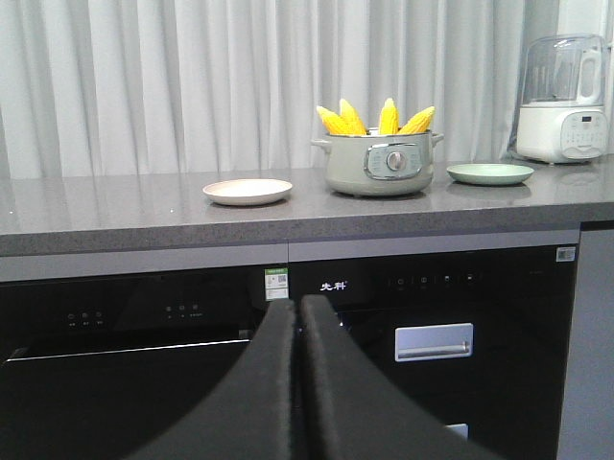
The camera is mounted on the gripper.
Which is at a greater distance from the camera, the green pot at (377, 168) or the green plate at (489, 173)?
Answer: the green plate
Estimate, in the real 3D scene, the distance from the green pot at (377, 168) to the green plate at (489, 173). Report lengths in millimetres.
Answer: 383mm
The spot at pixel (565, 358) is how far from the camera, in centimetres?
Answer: 103.1cm
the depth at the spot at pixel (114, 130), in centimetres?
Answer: 143.8cm
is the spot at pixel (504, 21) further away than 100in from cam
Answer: no
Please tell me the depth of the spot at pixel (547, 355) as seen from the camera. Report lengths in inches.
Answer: 40.3in
